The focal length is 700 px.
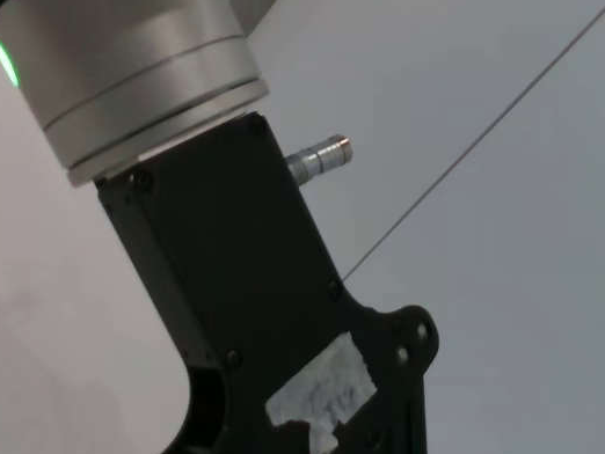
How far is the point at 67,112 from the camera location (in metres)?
0.130

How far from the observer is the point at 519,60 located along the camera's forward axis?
18.77 inches

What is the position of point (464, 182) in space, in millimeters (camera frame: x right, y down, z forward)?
(112, -31, 488)

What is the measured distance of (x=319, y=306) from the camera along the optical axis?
0.147 metres

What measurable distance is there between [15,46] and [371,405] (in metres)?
0.100

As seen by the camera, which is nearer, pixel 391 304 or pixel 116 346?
pixel 116 346

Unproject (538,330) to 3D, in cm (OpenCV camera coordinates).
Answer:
(14.1, 6.2, 42.1)

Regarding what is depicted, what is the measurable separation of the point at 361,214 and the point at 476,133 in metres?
0.114

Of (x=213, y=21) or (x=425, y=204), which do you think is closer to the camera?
(x=213, y=21)

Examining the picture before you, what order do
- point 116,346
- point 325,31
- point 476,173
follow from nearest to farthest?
point 116,346, point 476,173, point 325,31

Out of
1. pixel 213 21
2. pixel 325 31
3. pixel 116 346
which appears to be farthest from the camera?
pixel 325 31

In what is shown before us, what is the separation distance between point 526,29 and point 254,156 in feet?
1.274

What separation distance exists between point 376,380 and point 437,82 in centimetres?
41.2

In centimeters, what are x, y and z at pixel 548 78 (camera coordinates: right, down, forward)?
(15.9, -9.6, 45.6)

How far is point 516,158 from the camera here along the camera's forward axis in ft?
1.510

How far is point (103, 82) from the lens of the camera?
127 mm

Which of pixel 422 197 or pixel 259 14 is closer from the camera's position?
pixel 422 197

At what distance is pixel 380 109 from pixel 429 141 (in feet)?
0.210

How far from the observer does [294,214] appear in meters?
0.149

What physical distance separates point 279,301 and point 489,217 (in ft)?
1.139

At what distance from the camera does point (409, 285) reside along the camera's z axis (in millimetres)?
501

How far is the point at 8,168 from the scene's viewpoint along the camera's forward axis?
373 mm

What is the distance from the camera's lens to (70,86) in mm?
129
